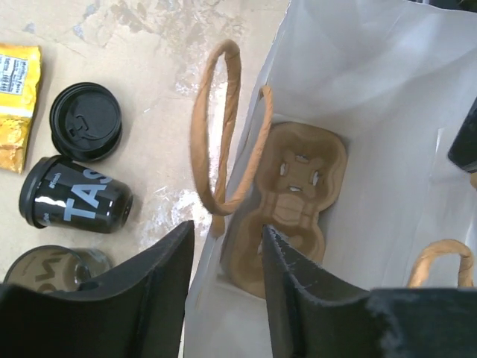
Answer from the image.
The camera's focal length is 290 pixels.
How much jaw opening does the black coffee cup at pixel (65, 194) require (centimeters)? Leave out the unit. 7.0
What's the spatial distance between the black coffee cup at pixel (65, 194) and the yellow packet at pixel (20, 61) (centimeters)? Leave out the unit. 21.5
